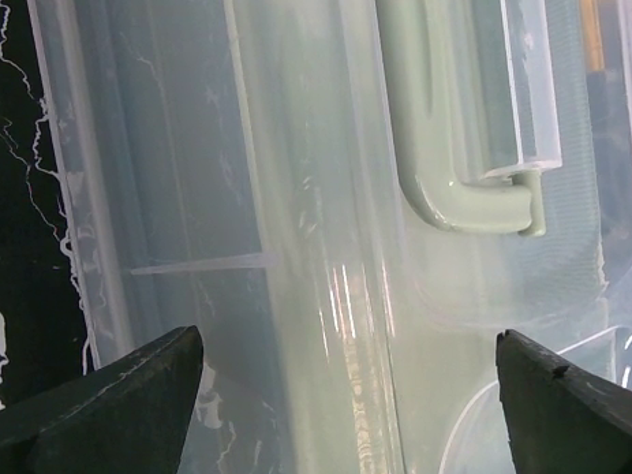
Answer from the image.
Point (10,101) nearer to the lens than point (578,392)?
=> No
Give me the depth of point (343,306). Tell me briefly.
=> I'd estimate 13.5 cm.
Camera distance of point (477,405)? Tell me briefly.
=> Estimated at 15.4 cm.
